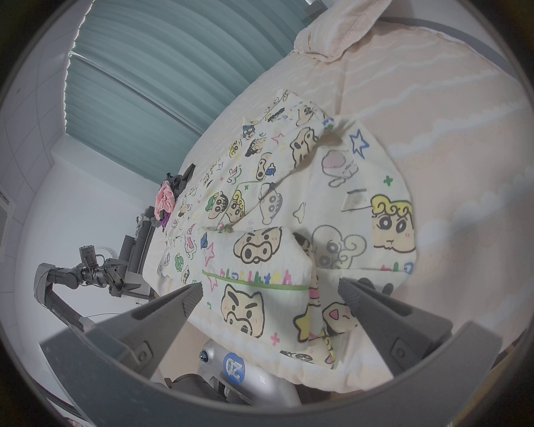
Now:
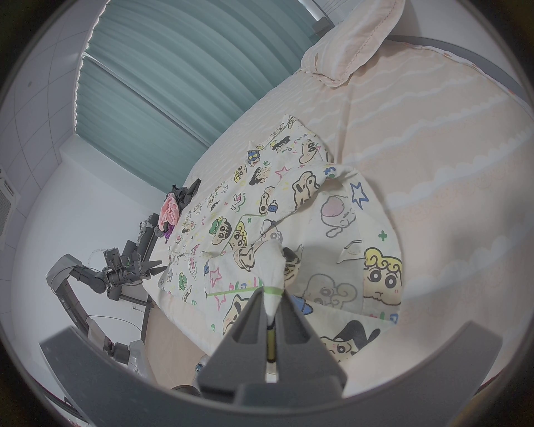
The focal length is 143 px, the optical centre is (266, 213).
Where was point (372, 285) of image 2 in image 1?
[382, 232]
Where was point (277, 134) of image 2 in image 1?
[272, 108]
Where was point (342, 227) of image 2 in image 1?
[345, 178]
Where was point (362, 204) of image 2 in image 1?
[363, 152]
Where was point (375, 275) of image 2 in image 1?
[385, 222]
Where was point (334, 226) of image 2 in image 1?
[336, 177]
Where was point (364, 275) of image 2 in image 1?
[373, 223]
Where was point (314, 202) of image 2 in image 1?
[314, 158]
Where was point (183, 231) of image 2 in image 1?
[180, 215]
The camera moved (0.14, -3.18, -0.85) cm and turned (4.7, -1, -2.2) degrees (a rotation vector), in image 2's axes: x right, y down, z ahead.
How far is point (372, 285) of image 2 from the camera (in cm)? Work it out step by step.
In image 1: (382, 232)
Lens distortion: too large to triangulate
Estimated depth ≈ 8.6 cm
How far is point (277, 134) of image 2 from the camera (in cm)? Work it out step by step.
In image 1: (272, 108)
Lens distortion: too large to triangulate
Estimated depth ≈ 31.7 cm
